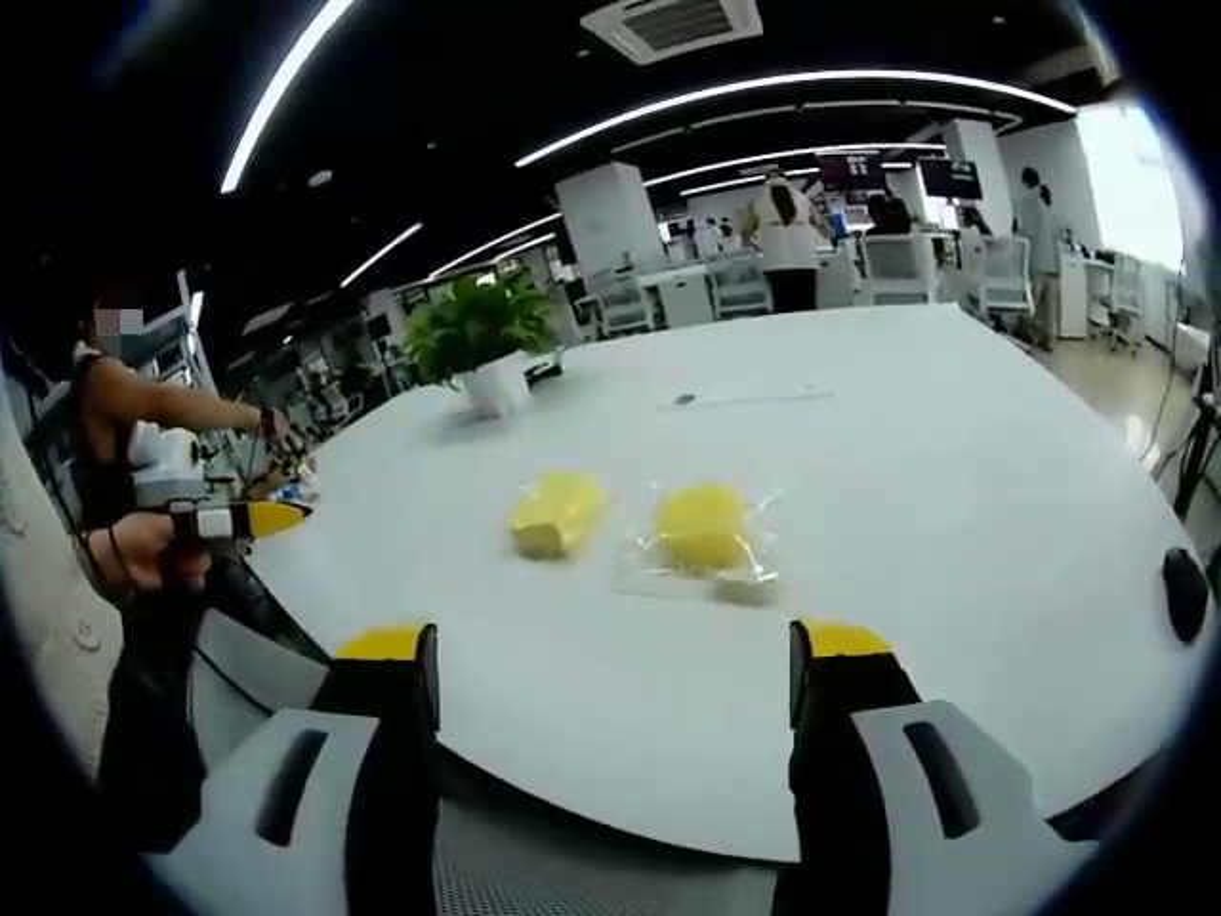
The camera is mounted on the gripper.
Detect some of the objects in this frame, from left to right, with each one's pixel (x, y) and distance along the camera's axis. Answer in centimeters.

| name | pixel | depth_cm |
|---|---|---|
| white office chair | [338, 409] | 475.8 |
| green potted plant | [475, 340] | 77.3 |
| yellow sponge | [550, 521] | 39.2 |
| white office chair | [624, 306] | 340.6 |
| clear plastic bag | [649, 563] | 35.7 |
| white desk | [683, 294] | 308.8 |
| yellow sponge | [703, 525] | 32.5 |
| white office chair | [739, 285] | 298.8 |
| black monitor | [838, 172] | 227.7 |
| white office chair | [899, 270] | 184.3 |

